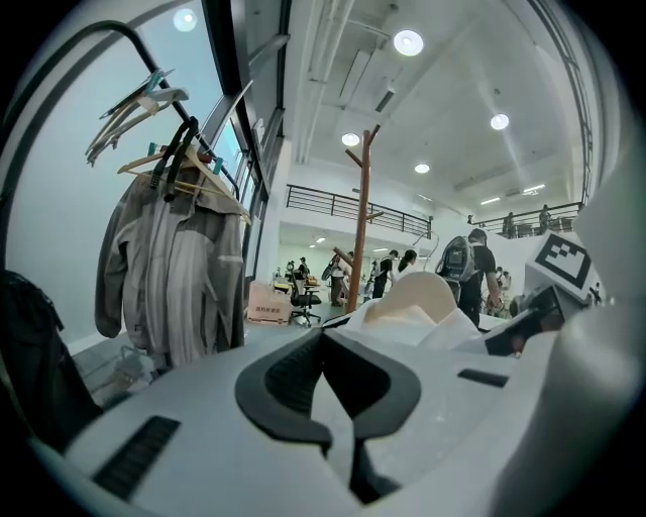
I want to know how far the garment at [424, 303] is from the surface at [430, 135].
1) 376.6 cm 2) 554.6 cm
2)

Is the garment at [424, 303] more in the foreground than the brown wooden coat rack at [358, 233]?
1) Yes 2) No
1)

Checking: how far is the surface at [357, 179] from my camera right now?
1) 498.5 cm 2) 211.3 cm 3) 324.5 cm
1)

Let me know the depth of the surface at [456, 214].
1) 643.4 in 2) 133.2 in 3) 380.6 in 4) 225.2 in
4)

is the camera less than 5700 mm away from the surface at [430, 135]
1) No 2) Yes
2)

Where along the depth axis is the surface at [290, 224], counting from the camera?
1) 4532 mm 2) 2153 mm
1)

